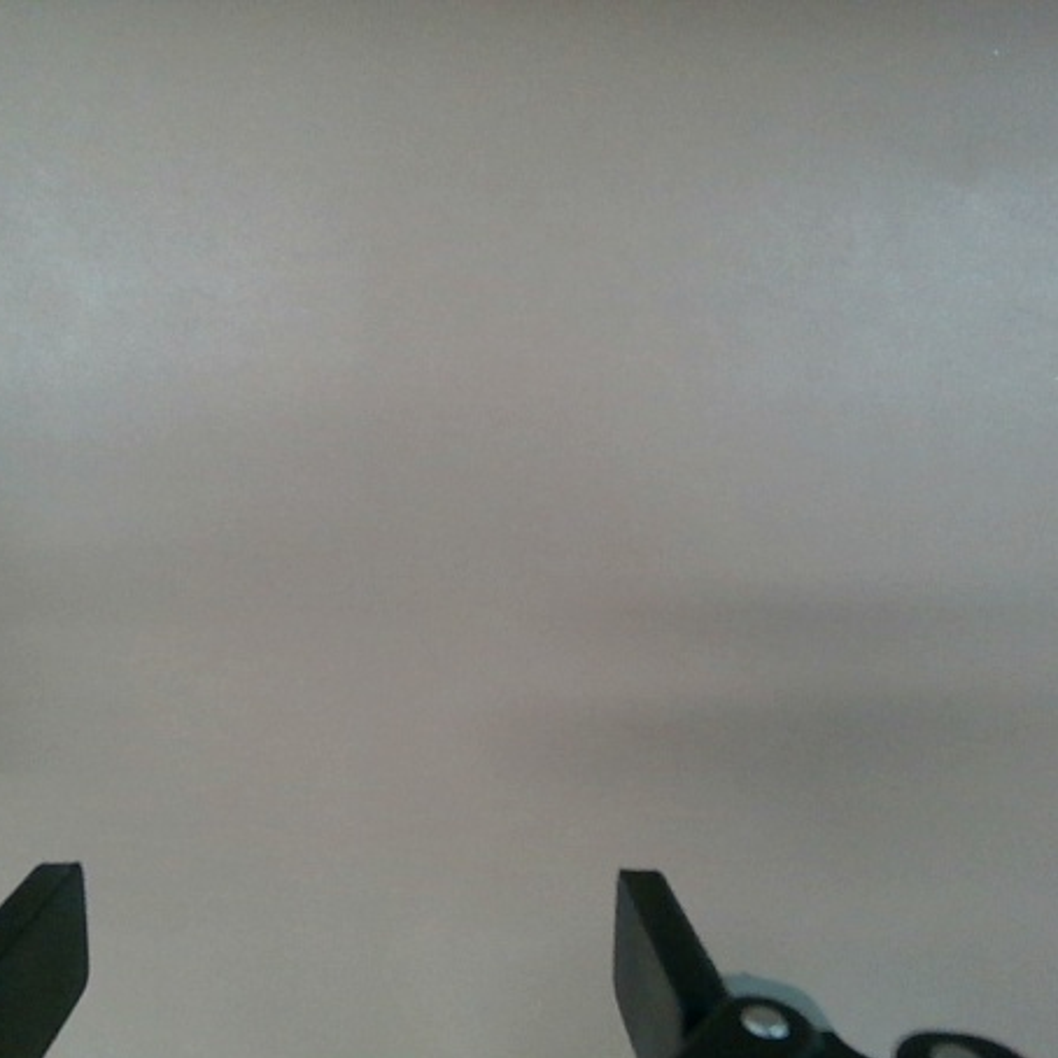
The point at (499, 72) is 0.0 cm above the work surface.
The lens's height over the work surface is 55.9 cm.
